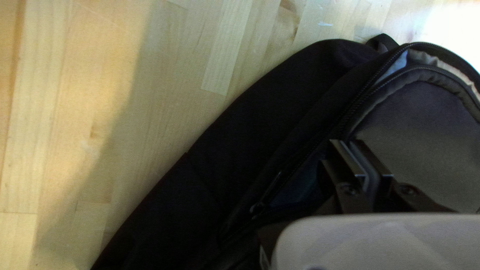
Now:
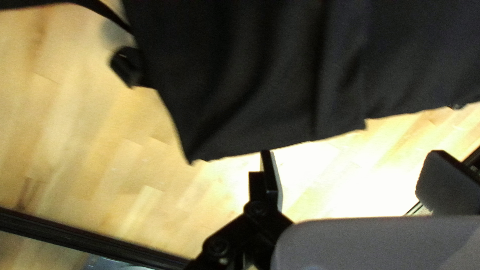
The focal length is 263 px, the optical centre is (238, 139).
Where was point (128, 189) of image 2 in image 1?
out of view
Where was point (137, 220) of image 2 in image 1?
out of view
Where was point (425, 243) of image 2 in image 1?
on the gripper
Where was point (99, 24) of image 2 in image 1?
out of view
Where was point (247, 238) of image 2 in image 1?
on the gripper
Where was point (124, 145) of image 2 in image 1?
out of view
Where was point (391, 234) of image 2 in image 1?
on the gripper
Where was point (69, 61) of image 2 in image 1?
out of view
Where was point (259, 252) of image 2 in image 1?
on the gripper
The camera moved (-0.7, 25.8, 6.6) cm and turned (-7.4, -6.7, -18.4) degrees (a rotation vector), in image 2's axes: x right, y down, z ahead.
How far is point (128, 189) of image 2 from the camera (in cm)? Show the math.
Match in image 1: out of view, so can't triangulate
Depth by eye ≈ 37.7 cm
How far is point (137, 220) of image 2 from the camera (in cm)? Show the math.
Match in image 1: out of view, so can't triangulate
Depth by eye ≈ 40.7 cm
